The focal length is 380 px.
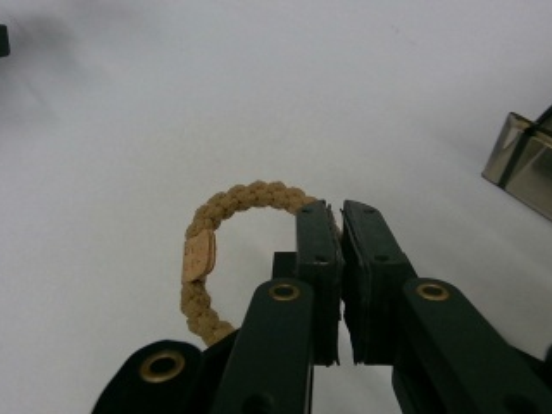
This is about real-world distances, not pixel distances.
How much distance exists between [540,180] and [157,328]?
0.169 m

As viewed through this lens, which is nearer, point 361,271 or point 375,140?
point 361,271

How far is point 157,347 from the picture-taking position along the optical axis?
2.42 inches

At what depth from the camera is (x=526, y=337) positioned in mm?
149

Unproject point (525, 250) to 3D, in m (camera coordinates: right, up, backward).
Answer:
(0.117, -0.021, -0.167)

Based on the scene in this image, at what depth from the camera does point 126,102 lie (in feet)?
0.914

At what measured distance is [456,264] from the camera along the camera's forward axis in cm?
17.0

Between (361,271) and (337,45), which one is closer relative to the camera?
(361,271)

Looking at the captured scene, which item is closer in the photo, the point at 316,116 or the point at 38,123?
the point at 316,116

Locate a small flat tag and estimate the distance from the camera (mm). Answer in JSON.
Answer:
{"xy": [199, 257], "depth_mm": 107}

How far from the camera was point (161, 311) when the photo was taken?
0.617 feet

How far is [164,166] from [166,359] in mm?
192

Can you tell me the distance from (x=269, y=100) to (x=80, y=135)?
0.135m

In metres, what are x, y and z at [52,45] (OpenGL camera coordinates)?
(-0.195, 0.142, -0.340)

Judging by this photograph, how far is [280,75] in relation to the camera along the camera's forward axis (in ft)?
0.863

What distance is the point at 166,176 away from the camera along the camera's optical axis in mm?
233

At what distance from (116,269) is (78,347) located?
4.1 centimetres

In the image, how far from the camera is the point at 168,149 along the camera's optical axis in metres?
0.246
